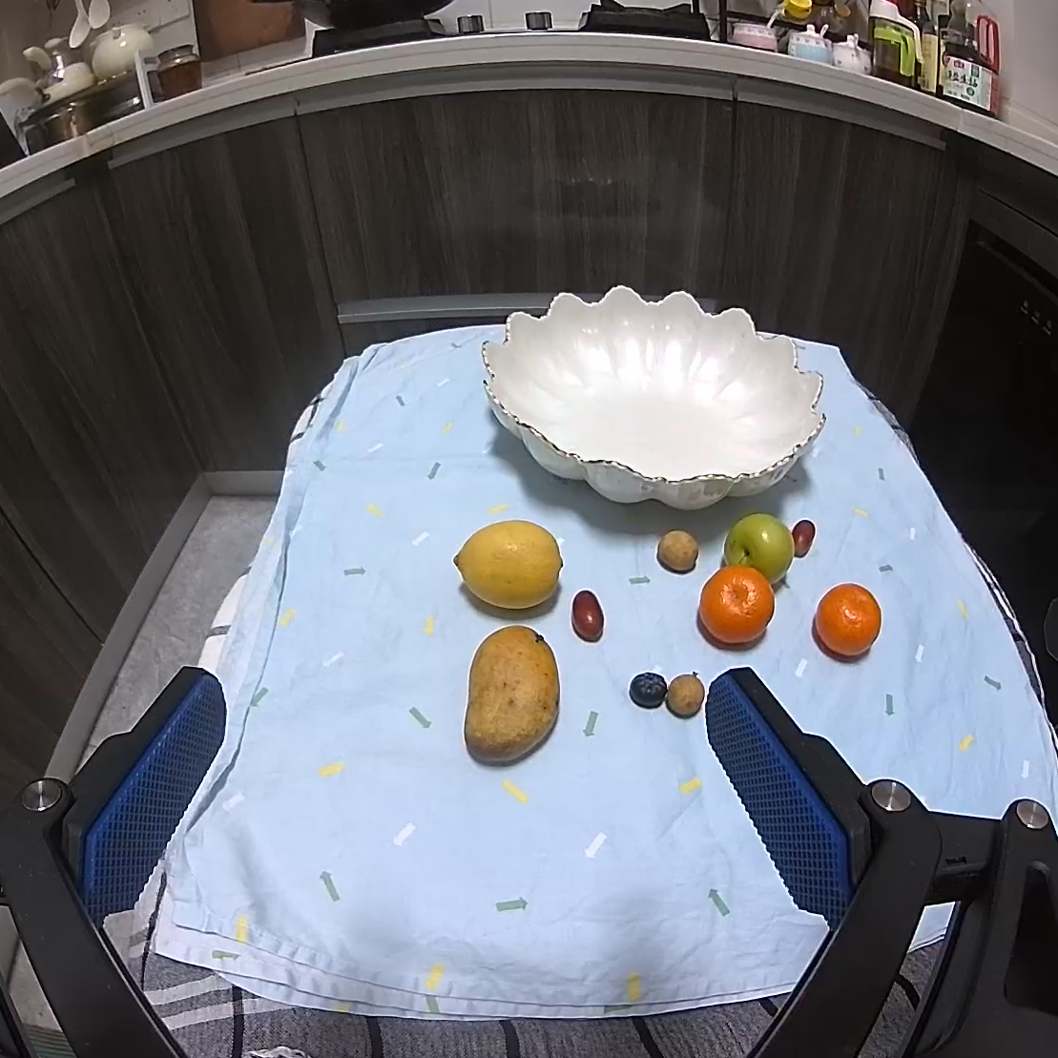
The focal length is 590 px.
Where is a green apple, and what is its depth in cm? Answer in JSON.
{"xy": [759, 547], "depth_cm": 33.4}
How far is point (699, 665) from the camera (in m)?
0.319
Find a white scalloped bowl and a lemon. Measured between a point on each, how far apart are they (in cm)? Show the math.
White scalloped bowl: at (654, 416), depth: about 49.0 cm
Lemon: at (509, 564), depth: about 33.7 cm
Difference in the image plane: about 17.9 cm
Depth difference = 49.0 - 33.7 = 15.3 cm
Total distance = sqrt(difference in the image plane^2 + depth difference^2) = sqrt(17.9^2 + 15.3^2) = 23.5 cm
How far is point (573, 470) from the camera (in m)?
0.393
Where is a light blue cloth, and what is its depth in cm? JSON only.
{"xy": [569, 860], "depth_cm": 24.5}
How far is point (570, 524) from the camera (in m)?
0.414
